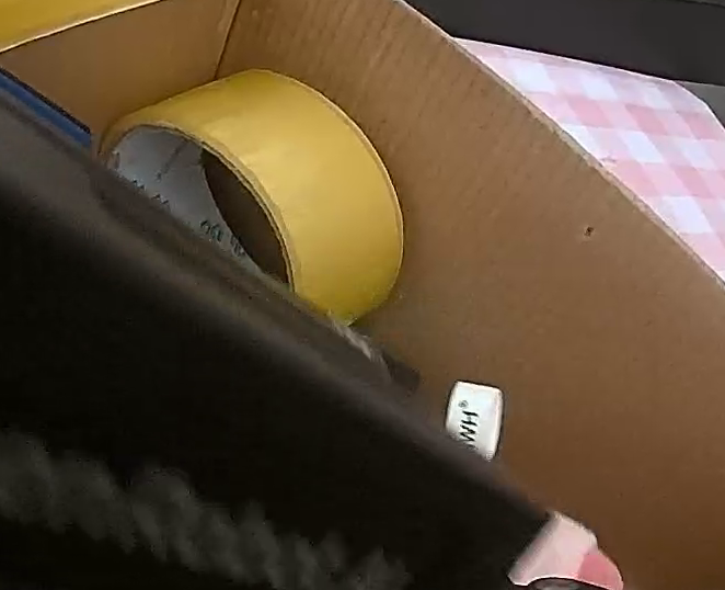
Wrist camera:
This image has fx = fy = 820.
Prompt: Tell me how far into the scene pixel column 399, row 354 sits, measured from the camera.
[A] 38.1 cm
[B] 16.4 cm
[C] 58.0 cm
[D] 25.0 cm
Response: D

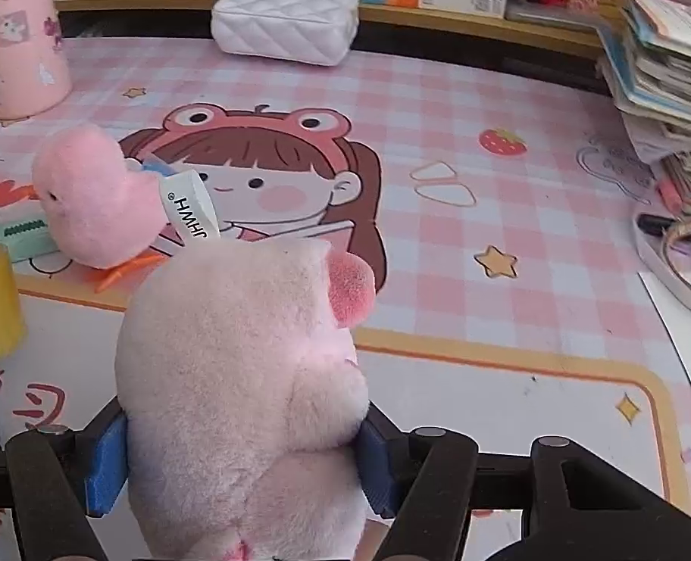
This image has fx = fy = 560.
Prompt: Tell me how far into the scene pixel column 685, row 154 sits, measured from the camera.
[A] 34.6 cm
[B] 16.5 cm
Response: A

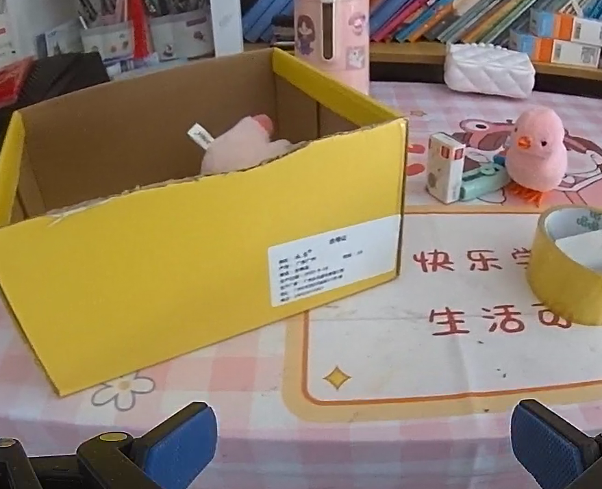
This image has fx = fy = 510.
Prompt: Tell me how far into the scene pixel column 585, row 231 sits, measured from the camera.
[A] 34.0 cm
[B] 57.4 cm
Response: A

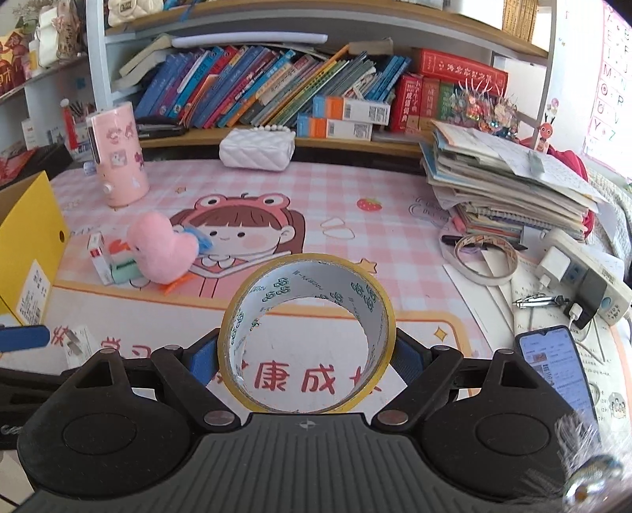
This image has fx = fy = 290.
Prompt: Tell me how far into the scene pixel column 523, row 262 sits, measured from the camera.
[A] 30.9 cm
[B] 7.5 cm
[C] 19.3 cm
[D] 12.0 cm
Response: A

